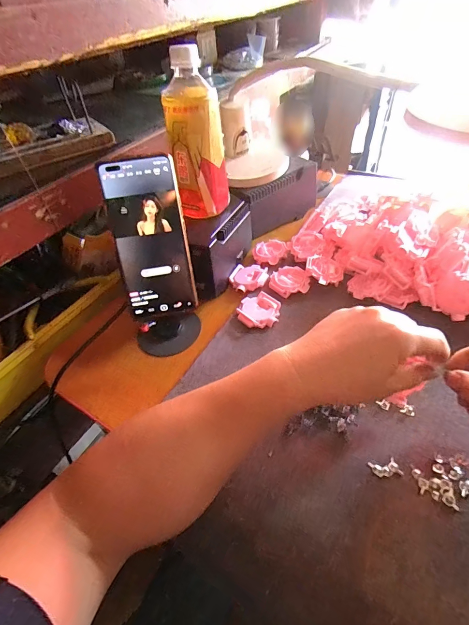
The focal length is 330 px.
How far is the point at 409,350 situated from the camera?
240mm

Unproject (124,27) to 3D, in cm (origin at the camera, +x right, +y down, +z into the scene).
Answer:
(-13.1, -34.2, 39.0)

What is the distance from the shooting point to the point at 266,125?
0.609 meters

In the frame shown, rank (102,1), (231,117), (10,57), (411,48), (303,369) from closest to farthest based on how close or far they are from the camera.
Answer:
(303,369) → (10,57) → (102,1) → (231,117) → (411,48)

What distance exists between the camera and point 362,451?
11.58 inches

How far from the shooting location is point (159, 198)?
1.096 ft

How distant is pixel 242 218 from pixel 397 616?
43.5 cm

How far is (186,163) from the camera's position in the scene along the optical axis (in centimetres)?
40.4

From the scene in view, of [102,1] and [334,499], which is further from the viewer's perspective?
[102,1]

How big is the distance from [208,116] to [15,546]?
0.433 meters

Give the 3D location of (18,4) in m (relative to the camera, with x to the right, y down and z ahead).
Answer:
(-0.202, -0.288, 0.304)

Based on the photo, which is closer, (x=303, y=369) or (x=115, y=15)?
(x=303, y=369)

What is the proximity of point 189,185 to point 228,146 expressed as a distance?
16.4 cm

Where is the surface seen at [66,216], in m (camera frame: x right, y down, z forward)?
(-0.195, -0.112, 0.380)

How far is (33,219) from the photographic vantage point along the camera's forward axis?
13.72 inches

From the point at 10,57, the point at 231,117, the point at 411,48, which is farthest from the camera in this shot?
the point at 411,48

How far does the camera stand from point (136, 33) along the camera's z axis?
0.403 metres

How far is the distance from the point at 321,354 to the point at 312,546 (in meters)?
0.146

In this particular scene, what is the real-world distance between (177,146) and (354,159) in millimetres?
953

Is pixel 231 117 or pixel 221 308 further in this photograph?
pixel 231 117

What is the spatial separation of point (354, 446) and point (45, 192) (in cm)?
40.7

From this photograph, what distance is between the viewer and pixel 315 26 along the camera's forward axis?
79.1cm

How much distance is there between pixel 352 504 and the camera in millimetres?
265
